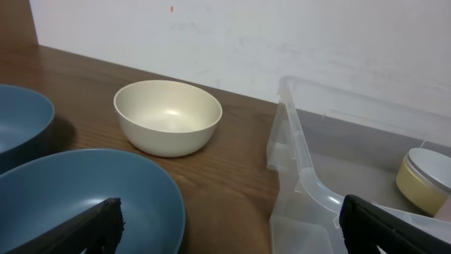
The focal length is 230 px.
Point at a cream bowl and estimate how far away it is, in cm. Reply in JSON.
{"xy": [170, 113], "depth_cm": 44.7}
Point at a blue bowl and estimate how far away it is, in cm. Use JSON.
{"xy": [55, 186], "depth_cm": 23.5}
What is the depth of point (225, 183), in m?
0.34
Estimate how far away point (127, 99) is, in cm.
38.2
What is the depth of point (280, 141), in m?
0.36
